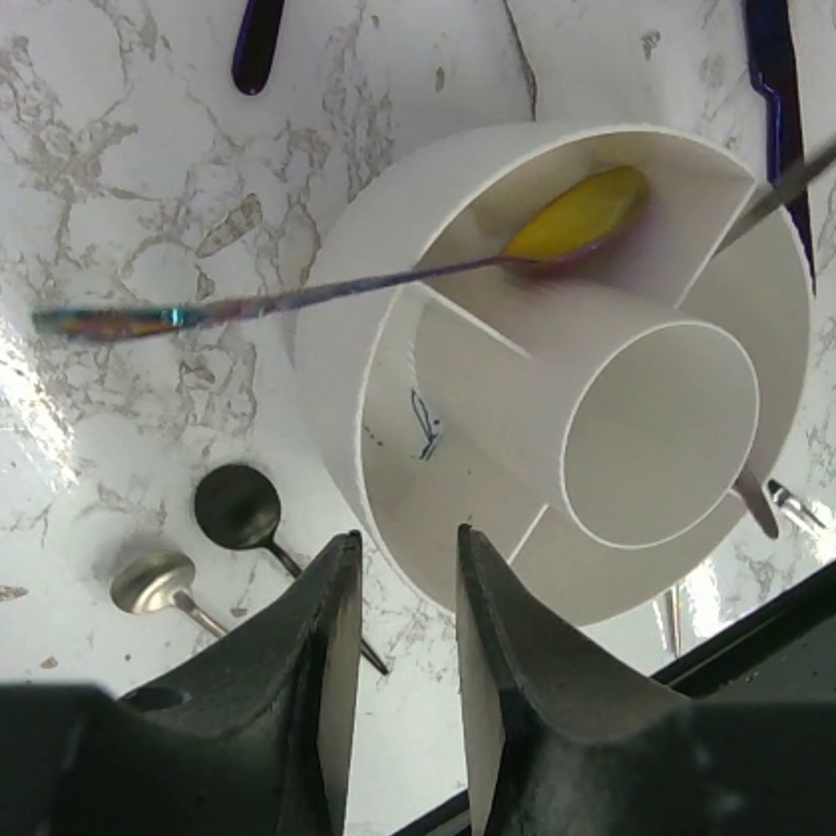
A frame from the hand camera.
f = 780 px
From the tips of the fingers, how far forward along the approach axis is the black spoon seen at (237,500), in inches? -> About 3.4 inches.
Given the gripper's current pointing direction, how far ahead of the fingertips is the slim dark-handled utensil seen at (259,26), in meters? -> About 0.166 meters.
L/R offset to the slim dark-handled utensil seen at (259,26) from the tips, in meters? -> Left by 0.045 meters.
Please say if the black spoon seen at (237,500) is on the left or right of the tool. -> Left.
